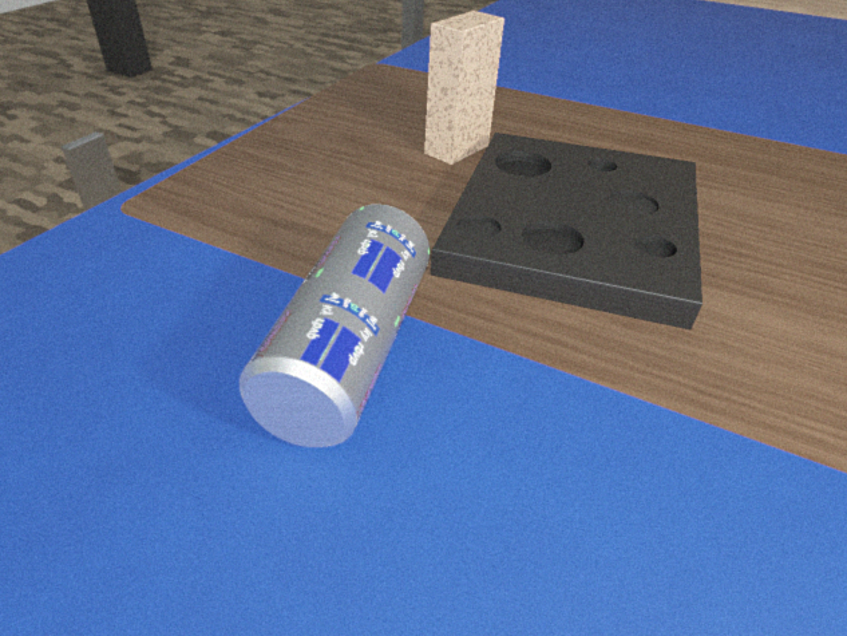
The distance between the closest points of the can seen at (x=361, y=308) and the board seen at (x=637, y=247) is 0.013 m.
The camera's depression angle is 40°.
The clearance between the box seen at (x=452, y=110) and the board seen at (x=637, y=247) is 0.011 m.
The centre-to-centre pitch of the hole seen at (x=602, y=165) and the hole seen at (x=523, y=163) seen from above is 0.057 m.
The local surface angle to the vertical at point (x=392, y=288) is 36°.
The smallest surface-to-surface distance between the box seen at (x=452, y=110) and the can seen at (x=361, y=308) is 0.160 m.
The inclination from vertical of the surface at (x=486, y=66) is 0°.
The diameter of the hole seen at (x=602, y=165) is 0.021 m.
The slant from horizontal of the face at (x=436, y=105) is 90°.
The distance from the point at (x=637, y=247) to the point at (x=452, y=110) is 0.174 m.
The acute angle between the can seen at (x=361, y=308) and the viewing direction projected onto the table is 12°.
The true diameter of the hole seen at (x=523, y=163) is 0.041 m.
